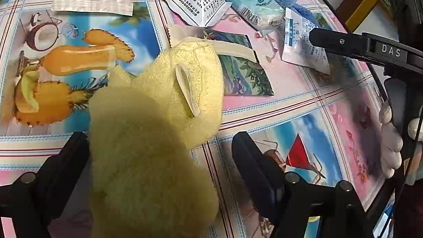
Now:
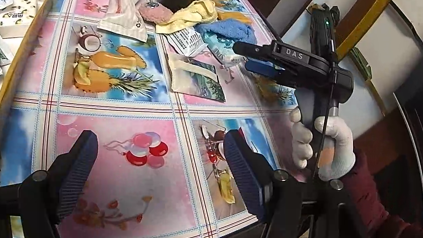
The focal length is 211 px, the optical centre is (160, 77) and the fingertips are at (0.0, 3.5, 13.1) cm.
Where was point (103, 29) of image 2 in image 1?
[62, 10]
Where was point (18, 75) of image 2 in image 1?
out of view
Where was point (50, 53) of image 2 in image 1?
out of view
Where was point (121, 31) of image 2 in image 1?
[88, 8]
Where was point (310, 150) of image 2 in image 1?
[399, 158]
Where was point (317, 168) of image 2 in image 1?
[405, 177]
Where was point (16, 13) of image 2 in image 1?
out of view
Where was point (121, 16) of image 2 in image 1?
out of view
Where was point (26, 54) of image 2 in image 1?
out of view
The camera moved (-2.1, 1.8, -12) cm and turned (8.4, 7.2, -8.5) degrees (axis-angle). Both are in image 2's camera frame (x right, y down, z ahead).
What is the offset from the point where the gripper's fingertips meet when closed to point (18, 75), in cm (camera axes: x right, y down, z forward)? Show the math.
Same point in image 1: out of view, so can't triangulate
Depth by eye: about 17.9 cm
Right of the camera: about -14.3 cm
Down from the camera: about -0.2 cm
Offset = (right, down, depth) - fingertips = (-14.3, -0.2, 17.9) - (0.0, 3.5, 13.1) = (-14.3, -3.7, 4.8) cm
Would closing now pinch that exact spot? no
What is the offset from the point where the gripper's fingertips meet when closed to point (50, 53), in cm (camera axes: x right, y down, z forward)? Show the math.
Same point in image 1: out of view, so can't triangulate
Depth by eye: about 23.2 cm
Right of the camera: about -13.4 cm
Down from the camera: about -2.9 cm
Offset = (right, down, depth) - fingertips = (-13.4, -2.9, 23.2) - (0.0, 3.5, 13.1) = (-13.4, -6.4, 10.1) cm
Would closing now pinch that exact spot? no
